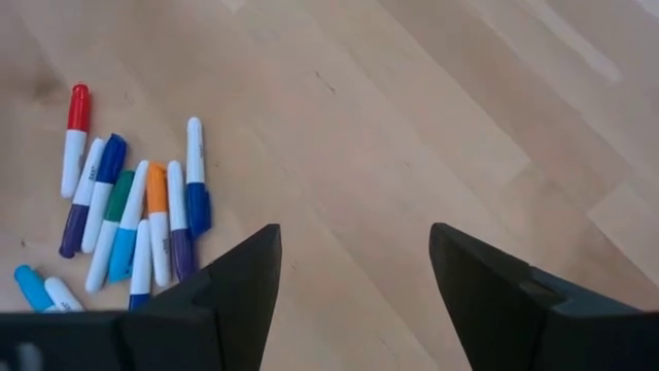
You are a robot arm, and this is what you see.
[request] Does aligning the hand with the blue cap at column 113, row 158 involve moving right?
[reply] no
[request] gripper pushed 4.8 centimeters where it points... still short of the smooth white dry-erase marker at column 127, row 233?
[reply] yes
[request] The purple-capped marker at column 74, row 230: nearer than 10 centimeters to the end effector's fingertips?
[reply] no
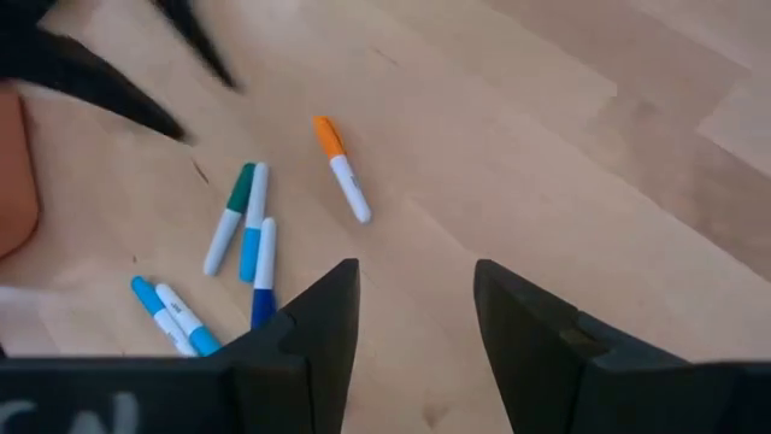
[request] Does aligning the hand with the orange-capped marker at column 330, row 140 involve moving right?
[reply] no
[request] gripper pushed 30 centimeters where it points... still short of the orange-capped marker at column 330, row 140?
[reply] no
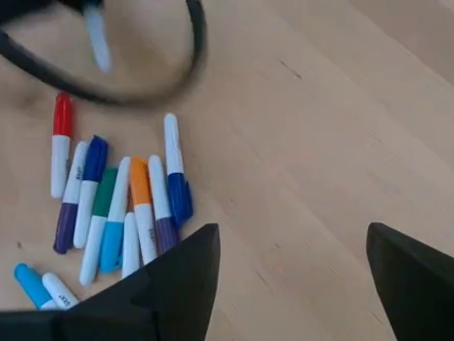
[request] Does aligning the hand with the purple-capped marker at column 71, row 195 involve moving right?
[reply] no
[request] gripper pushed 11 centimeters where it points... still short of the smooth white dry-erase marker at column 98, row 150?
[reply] yes
